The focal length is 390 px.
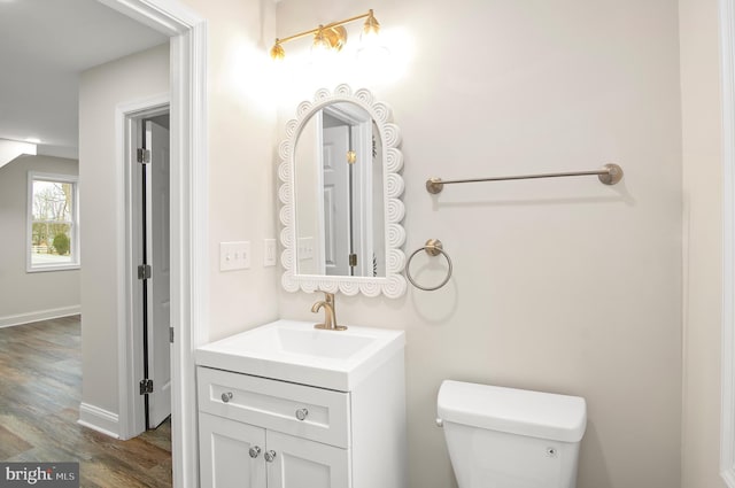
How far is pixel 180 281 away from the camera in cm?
147

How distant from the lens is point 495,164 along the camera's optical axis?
1.46 m

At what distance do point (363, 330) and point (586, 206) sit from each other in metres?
0.96

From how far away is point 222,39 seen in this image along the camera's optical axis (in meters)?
1.59

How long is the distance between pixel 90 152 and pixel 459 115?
8.08 ft

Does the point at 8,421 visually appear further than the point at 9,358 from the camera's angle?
No

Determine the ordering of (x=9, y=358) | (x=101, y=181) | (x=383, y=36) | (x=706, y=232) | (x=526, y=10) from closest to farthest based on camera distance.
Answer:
(x=706, y=232) → (x=526, y=10) → (x=383, y=36) → (x=101, y=181) → (x=9, y=358)

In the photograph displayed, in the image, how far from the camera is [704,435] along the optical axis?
1.06 metres

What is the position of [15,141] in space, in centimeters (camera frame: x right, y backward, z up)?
(-413, -458, 120)

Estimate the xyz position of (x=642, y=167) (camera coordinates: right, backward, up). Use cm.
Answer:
(89, -126, 25)

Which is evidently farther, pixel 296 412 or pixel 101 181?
pixel 101 181

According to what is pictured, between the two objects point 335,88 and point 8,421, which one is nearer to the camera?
point 335,88

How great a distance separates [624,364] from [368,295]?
942mm

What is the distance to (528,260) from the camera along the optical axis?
1.41 meters

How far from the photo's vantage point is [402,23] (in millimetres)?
1623

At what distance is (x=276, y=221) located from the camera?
189cm

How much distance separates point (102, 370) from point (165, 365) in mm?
370

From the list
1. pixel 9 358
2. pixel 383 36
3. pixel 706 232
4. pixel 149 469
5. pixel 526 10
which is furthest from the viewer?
pixel 9 358

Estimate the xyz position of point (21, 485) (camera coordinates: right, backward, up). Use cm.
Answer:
(-167, -189, -117)

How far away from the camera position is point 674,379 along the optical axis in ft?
4.06

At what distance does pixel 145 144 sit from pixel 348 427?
2.29 meters

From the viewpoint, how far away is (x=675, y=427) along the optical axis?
4.06ft

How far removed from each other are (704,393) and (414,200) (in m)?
1.08
